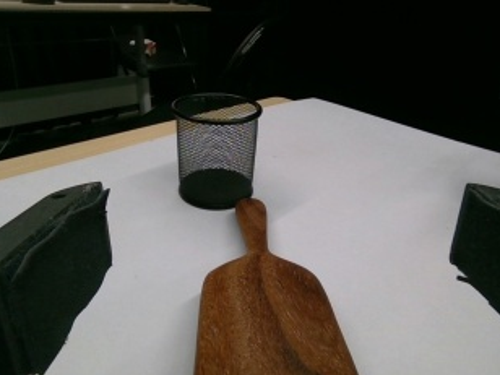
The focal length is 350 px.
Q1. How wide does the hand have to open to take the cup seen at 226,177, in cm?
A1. ~7.8 centimeters

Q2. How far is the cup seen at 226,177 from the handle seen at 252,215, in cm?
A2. ~5.5 centimeters

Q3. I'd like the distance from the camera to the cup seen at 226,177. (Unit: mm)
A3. ~354 millimeters

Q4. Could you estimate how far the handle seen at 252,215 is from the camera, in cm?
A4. ~32.0 centimeters

